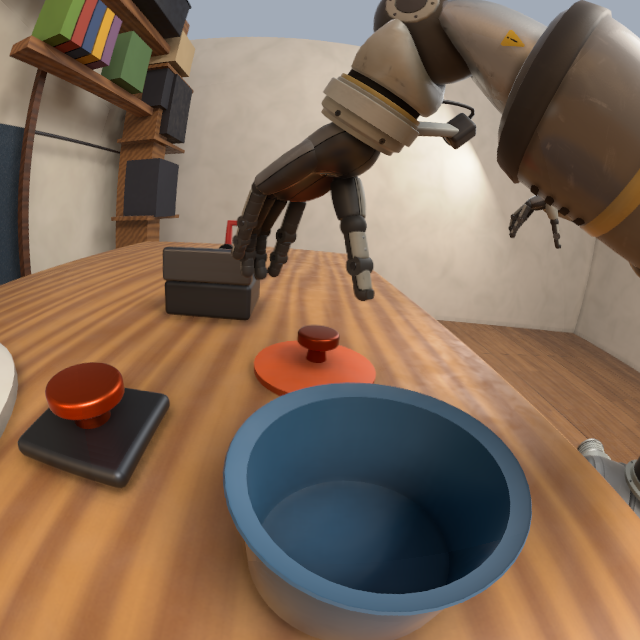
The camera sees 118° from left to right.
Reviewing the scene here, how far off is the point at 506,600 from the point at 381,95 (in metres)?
0.295

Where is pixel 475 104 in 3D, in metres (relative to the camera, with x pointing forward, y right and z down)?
(2.657, 1.784, -2.472)

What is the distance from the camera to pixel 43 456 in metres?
0.146

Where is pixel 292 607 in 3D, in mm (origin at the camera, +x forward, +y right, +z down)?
(85, -11, 113)

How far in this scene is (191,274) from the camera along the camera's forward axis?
45.7cm

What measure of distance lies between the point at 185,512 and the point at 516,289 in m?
4.224

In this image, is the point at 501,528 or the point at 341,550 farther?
the point at 341,550

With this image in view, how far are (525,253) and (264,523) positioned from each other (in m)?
4.204

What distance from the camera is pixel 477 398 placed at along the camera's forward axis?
33.2 cm

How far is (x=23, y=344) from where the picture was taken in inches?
11.85

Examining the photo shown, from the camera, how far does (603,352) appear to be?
9.911ft

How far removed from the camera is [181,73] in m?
1.817

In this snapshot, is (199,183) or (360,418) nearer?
(360,418)

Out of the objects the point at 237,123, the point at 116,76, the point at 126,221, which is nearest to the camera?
the point at 116,76

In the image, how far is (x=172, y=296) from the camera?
0.471 meters

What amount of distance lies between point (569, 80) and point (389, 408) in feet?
0.617

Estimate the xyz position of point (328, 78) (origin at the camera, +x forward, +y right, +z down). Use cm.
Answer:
(252.9, 8.7, -248.2)

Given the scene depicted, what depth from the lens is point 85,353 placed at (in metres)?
0.319

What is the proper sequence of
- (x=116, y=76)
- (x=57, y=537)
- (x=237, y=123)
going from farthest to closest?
(x=237, y=123), (x=116, y=76), (x=57, y=537)

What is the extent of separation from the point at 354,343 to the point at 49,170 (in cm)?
209.8

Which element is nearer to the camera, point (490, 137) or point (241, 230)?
point (241, 230)

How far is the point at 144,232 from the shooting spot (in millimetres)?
2032

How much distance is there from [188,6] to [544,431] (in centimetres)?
287.3
